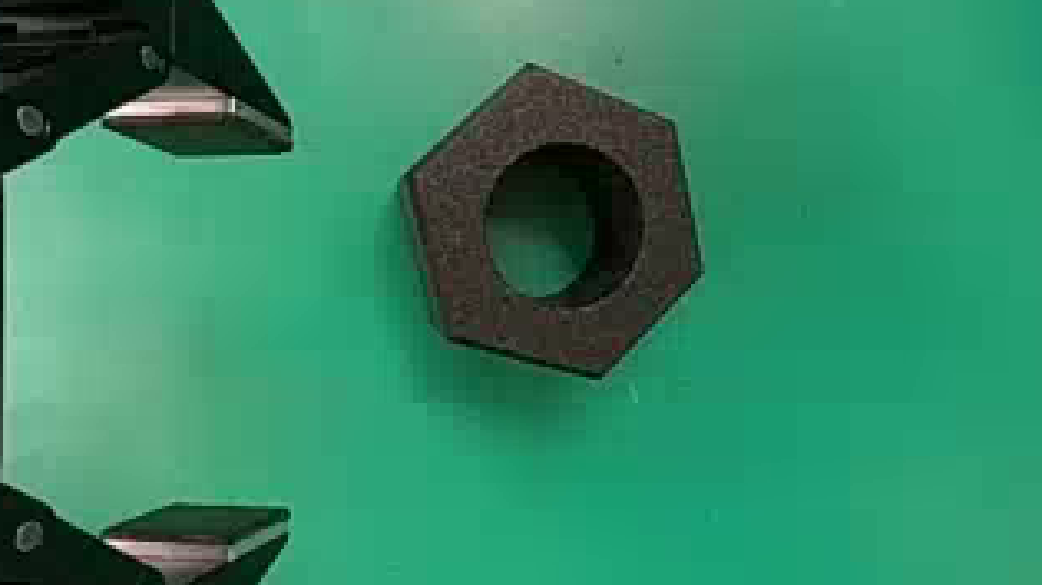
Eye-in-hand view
I'd like to know the width of the black hexagonal nut. Give it in cm.

9.7cm wide.

How far is the black hexagonal nut from me, looking through this camera? Give it in cm.

The black hexagonal nut sits about 22.0cm away.

